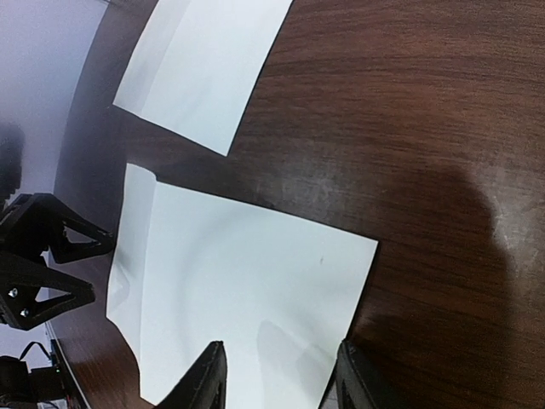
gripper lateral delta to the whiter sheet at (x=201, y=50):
left by 5 cm
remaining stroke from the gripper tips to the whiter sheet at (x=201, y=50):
13 cm
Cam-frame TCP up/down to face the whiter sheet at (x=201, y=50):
up
